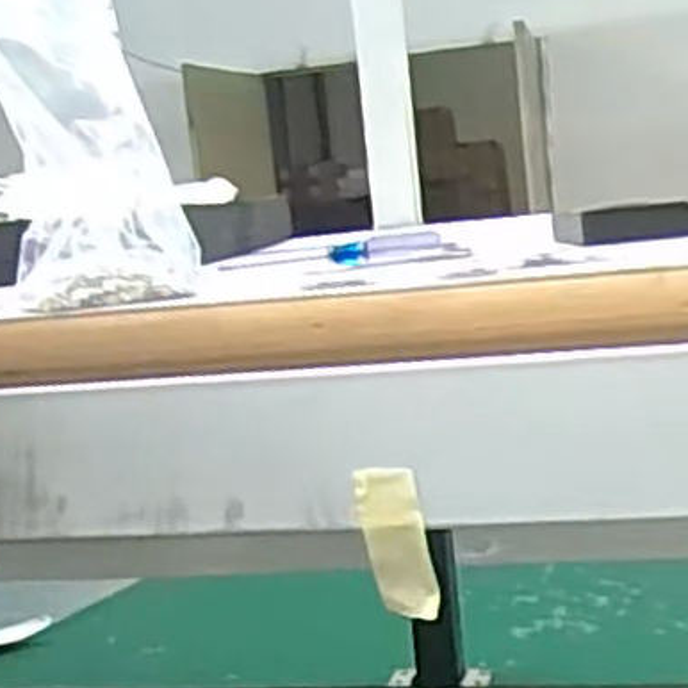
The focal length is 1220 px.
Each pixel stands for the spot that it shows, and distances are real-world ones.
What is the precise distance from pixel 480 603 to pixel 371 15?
68.2cm

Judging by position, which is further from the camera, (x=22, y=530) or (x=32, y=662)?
(x=32, y=662)

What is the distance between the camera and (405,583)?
0.29 meters

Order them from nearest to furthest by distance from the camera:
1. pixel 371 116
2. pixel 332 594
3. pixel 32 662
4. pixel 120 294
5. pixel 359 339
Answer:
pixel 359 339, pixel 120 294, pixel 371 116, pixel 32 662, pixel 332 594

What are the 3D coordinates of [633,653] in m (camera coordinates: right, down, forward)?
(0.301, 0.322, 1.257)

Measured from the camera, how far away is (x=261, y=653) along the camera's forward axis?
1.51 meters

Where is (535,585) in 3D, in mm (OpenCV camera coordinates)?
(233, 294, 1474)

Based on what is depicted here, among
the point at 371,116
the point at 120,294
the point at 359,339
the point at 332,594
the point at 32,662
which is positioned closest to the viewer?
the point at 359,339

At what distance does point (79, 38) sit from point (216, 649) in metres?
1.17

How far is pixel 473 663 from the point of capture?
4.088ft

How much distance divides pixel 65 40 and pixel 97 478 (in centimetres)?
15.3

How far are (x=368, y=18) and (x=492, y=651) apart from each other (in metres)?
0.65

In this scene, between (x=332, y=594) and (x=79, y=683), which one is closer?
(x=79, y=683)

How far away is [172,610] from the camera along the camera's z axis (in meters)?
1.45

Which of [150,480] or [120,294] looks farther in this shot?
[120,294]

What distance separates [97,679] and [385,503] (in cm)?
118.6

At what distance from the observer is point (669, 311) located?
0.27m

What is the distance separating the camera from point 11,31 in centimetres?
37.4

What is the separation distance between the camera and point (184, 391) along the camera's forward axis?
0.30 meters

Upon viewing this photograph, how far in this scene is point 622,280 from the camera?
26.8 cm

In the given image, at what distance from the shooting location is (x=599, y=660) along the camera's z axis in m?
1.25

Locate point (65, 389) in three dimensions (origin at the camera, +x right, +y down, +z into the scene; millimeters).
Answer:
(-70, 11, 307)

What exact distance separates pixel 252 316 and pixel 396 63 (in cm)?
90.1
